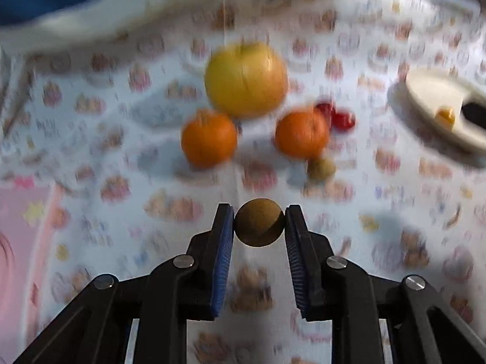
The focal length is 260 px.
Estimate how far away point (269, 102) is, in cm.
26.2
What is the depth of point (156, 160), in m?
0.243
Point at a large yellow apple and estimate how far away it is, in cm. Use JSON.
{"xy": [246, 80], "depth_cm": 24.4}
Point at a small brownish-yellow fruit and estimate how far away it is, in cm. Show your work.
Position in the image: (260, 221)
Opposite edges: (259, 198), (259, 247)
Apparent span = 247 − 198 = 49 px
Actual span ≈ 2.3 cm
Depth = focal length × actual span ÷ apparent span = 260 × 2.3 ÷ 49 = 12.2 cm
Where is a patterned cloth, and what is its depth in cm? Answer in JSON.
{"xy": [407, 214], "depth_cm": 20.0}
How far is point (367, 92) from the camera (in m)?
0.340
